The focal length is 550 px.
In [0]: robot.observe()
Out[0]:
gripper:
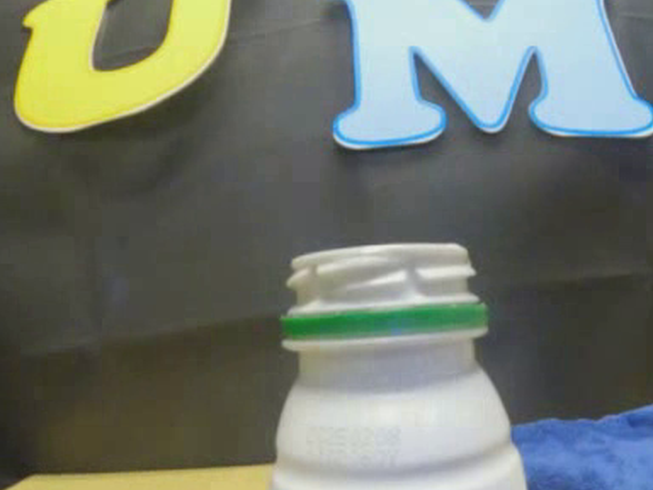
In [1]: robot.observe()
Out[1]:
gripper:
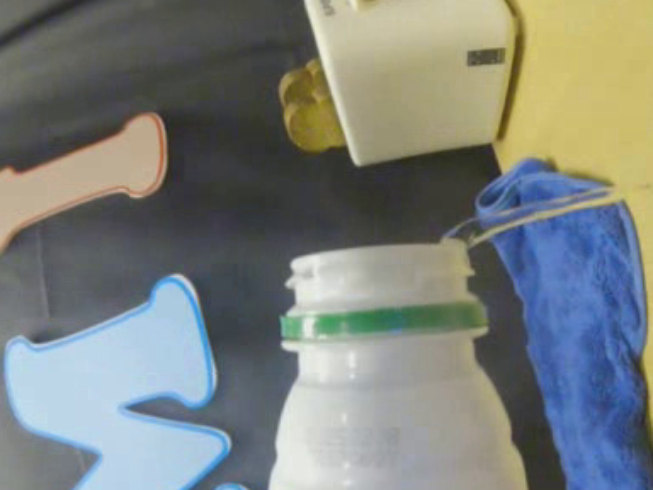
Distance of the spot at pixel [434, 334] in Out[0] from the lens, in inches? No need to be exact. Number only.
3

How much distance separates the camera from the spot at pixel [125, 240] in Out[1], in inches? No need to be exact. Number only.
26

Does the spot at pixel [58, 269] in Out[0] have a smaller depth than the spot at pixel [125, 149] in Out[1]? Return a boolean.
true

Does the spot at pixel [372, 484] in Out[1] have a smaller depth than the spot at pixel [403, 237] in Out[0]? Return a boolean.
true

